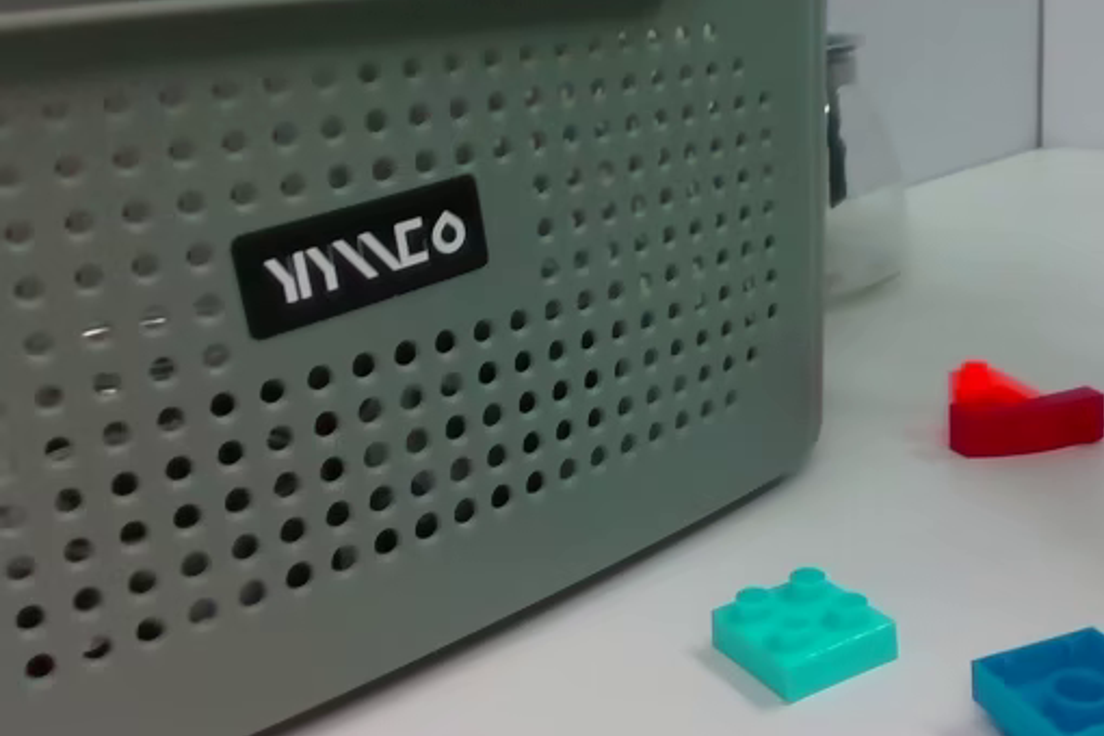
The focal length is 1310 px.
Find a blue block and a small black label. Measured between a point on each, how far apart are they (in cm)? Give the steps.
Blue block: pixel (1074, 700), depth ≈ 27.5 cm
Small black label: pixel (310, 271), depth ≈ 27.2 cm
Gap in the image plane ≈ 18.1 cm
Depth gap = 27.5 − 27.2 = 0.3 cm
Straight-line distance = √(gap in the image plane² + depth gap²) = √(18.1² + 0.3²) = 18.1 cm
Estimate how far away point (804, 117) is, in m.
0.378
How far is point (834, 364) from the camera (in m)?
0.519
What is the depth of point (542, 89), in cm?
30.7
